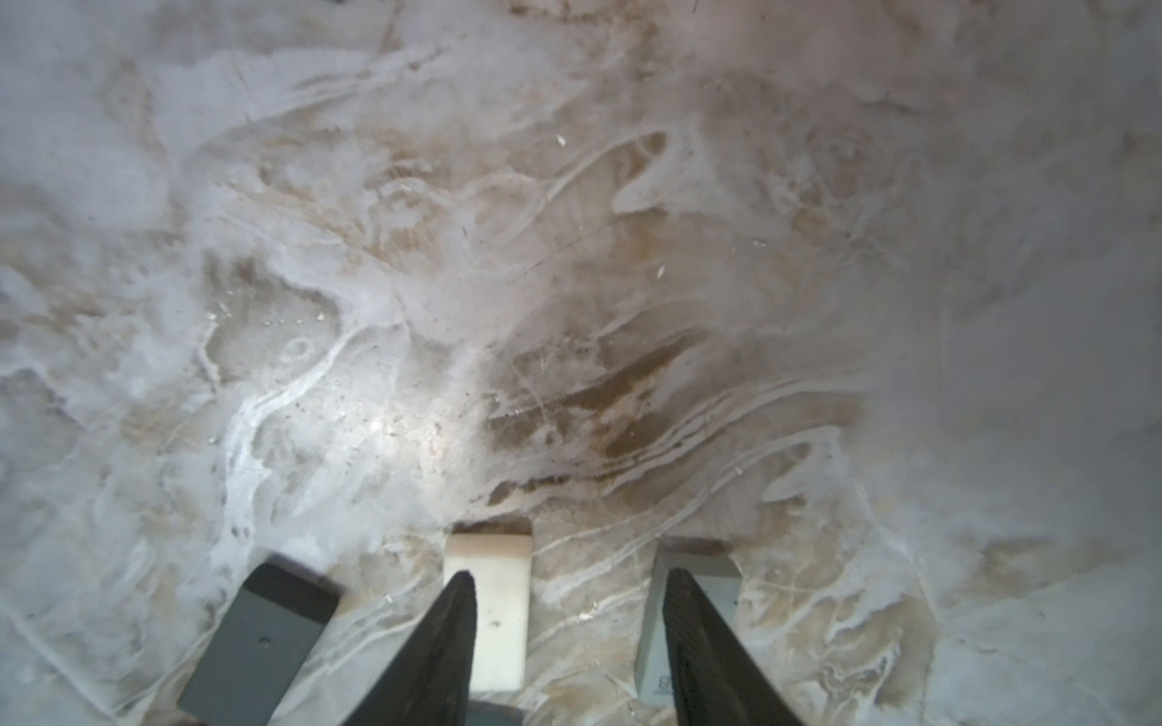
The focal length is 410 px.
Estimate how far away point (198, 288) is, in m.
0.102
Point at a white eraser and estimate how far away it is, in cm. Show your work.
Position in the image: (503, 603)
Edges: (483, 693), (488, 533)
Size in pixels = √((488 − 483)² + (693 − 533)²) = 160 px
Physical size ≈ 4.9 cm
Depth = focal length × physical size / size in pixels = 410 × 4.9 / 160 = 12.6 cm
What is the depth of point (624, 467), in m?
0.121
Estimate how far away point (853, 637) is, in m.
0.141
